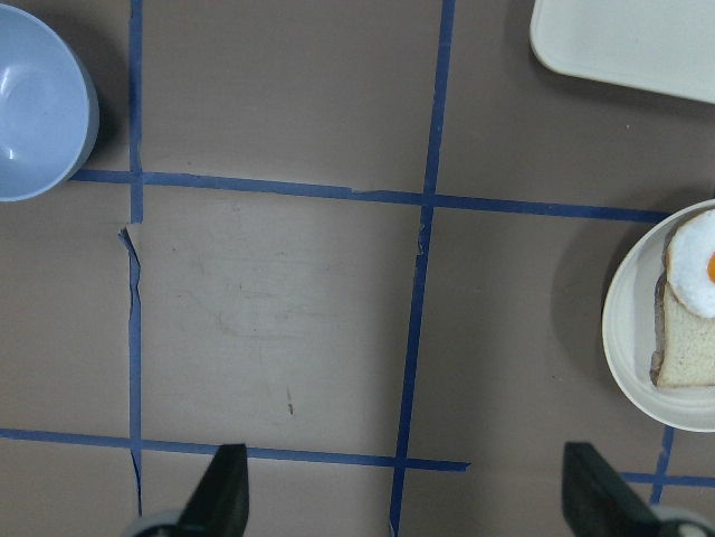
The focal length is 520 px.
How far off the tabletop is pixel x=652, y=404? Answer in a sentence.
Its height is 1.7cm.
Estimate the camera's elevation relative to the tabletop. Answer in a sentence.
The camera is at 43.1cm.
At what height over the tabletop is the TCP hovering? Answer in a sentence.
The tips are 28.4cm up.
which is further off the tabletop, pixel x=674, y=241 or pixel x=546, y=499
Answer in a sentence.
It's pixel x=674, y=241.
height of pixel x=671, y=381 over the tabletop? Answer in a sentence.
Its height is 1.8cm.
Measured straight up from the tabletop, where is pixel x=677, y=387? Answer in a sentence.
Its height is 1.7cm.
